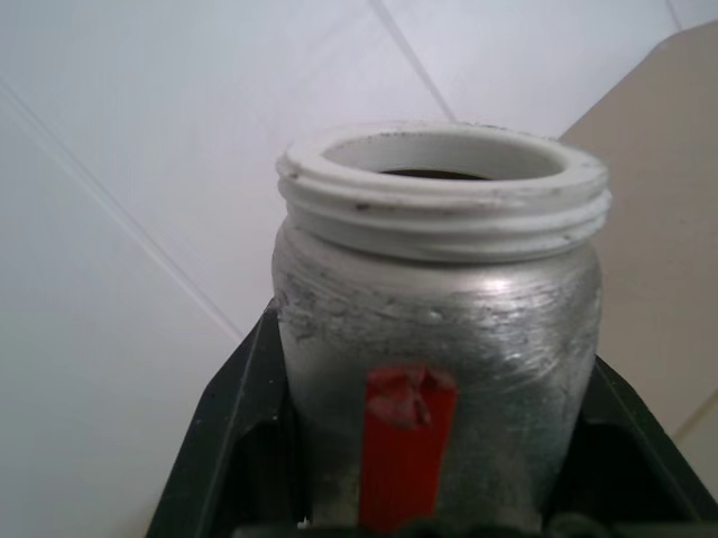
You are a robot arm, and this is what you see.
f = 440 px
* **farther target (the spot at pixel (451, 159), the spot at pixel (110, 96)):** the spot at pixel (110, 96)
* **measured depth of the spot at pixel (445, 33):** 57.6 centimetres
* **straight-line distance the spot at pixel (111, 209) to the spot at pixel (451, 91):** 45.0 centimetres
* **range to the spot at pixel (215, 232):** 52.8 centimetres
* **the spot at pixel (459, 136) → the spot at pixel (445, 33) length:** 59.7 centimetres
